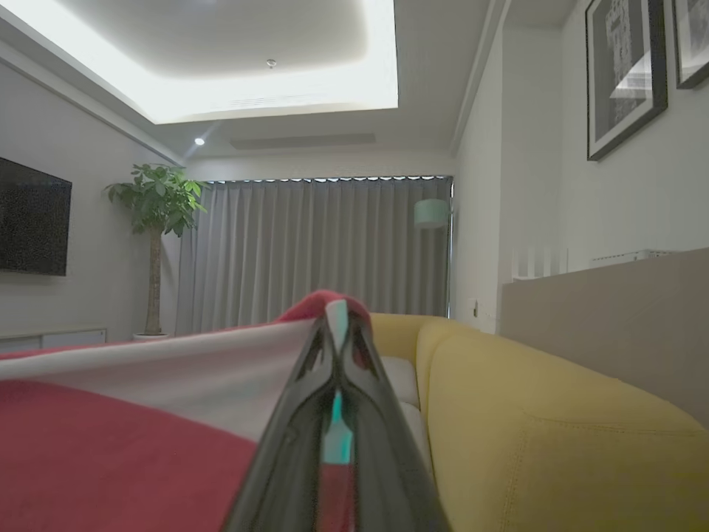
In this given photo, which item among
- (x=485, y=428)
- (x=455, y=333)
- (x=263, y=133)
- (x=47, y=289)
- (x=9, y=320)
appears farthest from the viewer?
(x=263, y=133)

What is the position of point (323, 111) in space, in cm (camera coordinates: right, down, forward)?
(-26.3, -130.0, 317.8)

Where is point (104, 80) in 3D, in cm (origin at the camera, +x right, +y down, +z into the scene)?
(-201.4, -149.6, 289.3)

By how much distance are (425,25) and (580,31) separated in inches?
36.94

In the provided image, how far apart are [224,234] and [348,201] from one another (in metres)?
1.476

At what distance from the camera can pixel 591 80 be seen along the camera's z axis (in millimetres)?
1469

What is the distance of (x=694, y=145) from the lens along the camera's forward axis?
0.938 metres

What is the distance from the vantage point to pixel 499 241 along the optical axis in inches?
70.70

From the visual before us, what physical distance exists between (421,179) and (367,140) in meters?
0.693

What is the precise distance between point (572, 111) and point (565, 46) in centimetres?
36.8

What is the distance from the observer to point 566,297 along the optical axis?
1030 millimetres

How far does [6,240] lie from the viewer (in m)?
2.210

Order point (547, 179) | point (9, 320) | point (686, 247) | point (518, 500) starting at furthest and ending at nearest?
1. point (9, 320)
2. point (547, 179)
3. point (686, 247)
4. point (518, 500)

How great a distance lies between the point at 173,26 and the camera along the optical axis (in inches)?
100.08

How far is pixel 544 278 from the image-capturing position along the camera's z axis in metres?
1.194

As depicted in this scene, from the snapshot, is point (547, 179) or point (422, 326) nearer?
point (547, 179)

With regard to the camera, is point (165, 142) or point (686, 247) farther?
point (165, 142)

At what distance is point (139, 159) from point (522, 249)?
3635 mm

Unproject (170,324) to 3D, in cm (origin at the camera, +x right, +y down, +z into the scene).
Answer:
(-207.9, 65.4, 397.2)

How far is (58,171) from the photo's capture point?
2724mm

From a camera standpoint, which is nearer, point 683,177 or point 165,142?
point 683,177

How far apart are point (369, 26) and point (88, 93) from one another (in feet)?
7.742

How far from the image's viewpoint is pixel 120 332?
10.468 ft
